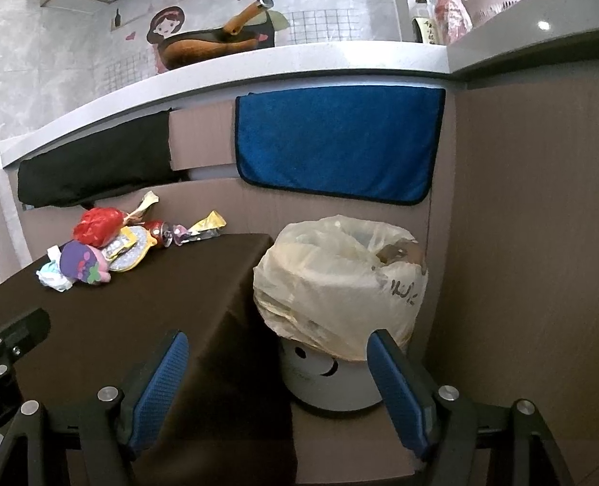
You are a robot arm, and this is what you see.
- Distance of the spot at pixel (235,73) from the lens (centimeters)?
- 45.2 centimetres.
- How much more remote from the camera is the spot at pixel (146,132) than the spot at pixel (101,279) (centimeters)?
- 13.6 centimetres.
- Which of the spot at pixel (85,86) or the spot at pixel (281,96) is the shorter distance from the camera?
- The spot at pixel (281,96).
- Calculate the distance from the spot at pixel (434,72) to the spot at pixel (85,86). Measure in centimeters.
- 142.2 centimetres.
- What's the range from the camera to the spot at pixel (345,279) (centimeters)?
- 35.0 centimetres.
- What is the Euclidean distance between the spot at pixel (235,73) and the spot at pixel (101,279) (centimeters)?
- 42.0 centimetres.
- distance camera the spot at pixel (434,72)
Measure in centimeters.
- 40.4 centimetres.
